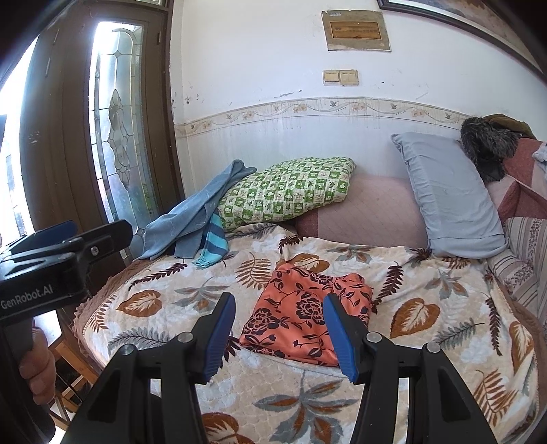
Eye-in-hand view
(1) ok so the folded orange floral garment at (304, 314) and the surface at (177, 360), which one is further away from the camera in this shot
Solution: the folded orange floral garment at (304, 314)
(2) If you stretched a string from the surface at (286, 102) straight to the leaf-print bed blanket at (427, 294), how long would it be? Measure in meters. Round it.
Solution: approximately 1.05 metres
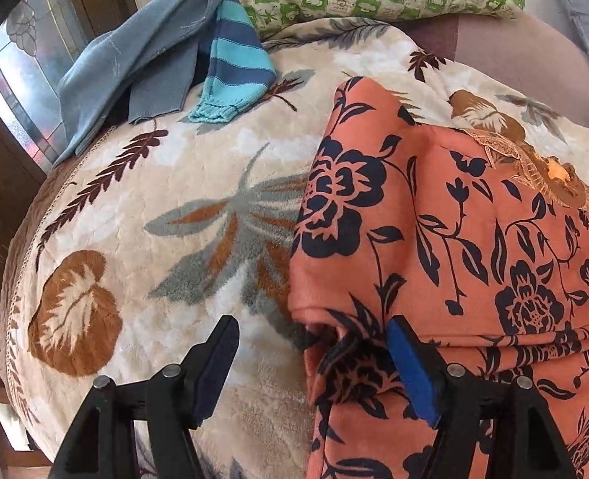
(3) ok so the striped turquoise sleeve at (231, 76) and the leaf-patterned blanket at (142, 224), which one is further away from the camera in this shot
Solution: the striped turquoise sleeve
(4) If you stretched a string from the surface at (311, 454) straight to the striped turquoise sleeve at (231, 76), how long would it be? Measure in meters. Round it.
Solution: approximately 0.37 metres
